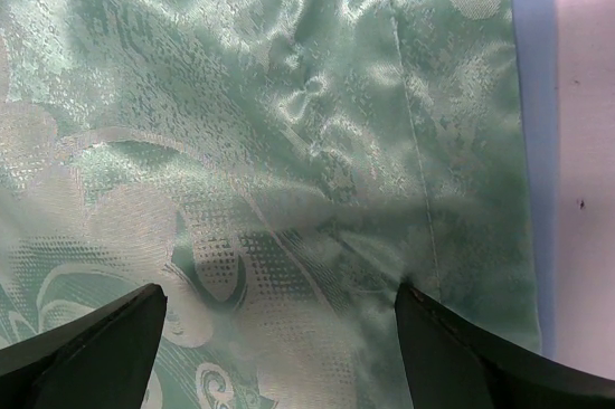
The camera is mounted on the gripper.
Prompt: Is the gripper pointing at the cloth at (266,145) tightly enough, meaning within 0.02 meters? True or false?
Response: False

